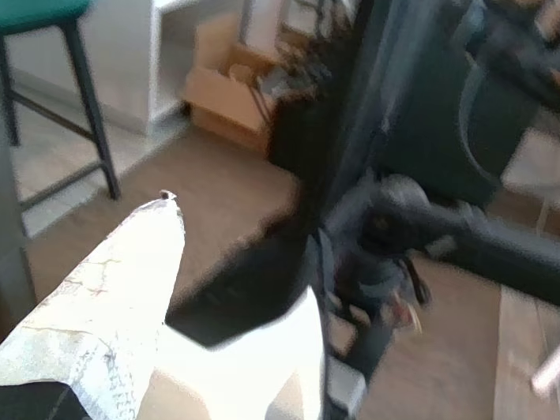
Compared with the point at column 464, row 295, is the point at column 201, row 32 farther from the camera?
yes
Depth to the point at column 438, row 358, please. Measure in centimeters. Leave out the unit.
127
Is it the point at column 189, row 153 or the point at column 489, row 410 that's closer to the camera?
point at column 489, row 410
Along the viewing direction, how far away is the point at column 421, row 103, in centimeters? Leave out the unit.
163
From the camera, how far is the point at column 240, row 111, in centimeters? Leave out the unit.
173
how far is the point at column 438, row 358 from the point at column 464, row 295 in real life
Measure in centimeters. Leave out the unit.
28
